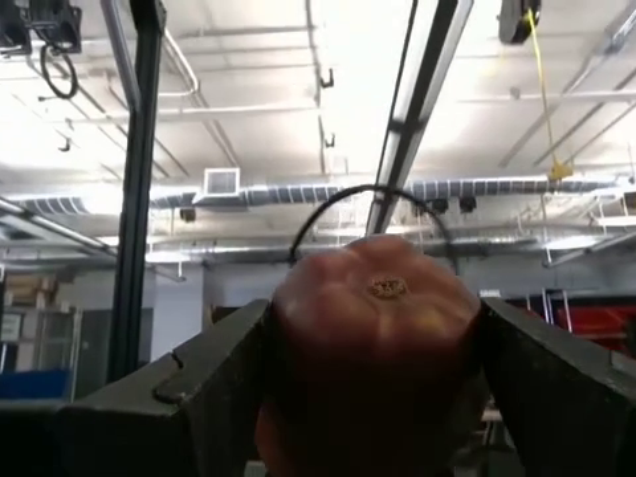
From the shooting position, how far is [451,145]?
145.56 inches

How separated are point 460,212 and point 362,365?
16.228 feet

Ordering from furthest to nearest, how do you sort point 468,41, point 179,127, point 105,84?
point 179,127, point 105,84, point 468,41

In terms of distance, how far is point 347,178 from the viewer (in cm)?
395.6

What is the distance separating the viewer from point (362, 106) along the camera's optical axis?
3.220 metres

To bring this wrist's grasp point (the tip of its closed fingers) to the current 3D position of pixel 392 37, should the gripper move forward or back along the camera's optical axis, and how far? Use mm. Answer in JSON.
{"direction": "forward", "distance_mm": 2473}

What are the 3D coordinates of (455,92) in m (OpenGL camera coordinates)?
(0.987, 1.050, -3.014)

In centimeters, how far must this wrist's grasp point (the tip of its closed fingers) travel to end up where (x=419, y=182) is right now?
387.1

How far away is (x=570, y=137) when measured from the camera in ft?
11.574

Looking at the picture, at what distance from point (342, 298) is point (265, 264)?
17.234 ft

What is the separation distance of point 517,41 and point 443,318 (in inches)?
101.00

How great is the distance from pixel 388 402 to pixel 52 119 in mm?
3816

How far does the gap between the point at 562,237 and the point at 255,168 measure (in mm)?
3474

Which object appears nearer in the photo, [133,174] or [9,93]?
[133,174]

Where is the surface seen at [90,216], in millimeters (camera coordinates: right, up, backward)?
(-2274, 219, -4309)

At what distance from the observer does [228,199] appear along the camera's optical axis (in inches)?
158.10

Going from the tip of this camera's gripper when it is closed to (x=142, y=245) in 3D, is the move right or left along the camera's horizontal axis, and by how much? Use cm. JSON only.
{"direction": "left", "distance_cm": 30.1}

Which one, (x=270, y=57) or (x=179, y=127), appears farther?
(x=179, y=127)

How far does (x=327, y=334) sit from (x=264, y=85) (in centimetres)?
315.7

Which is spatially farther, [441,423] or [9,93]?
[9,93]

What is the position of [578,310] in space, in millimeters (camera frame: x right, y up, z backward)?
(2569, -712, -4078)

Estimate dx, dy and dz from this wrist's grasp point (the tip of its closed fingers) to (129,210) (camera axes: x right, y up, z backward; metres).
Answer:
(-0.323, 0.066, -0.596)

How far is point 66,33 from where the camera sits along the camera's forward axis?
2212mm

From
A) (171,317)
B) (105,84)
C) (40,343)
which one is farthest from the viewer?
(171,317)

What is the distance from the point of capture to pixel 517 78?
2877 millimetres

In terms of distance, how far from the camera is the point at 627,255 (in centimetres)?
490.2

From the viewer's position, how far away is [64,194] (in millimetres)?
3838
